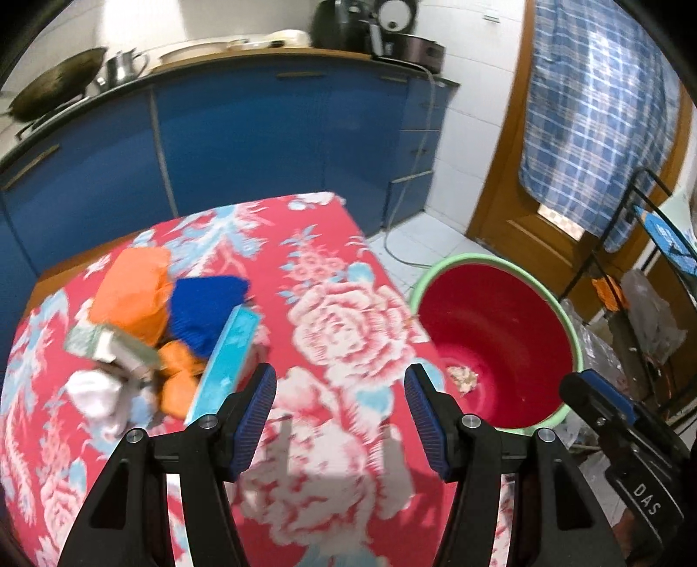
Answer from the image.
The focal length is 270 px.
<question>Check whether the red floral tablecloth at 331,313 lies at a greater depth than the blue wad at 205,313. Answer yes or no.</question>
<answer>yes</answer>
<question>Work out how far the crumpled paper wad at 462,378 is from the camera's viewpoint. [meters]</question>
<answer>0.444</answer>
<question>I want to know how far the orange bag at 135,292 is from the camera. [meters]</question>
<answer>0.183</answer>
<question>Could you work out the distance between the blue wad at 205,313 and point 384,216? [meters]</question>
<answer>1.148</answer>
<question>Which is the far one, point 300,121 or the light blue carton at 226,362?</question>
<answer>point 300,121</answer>
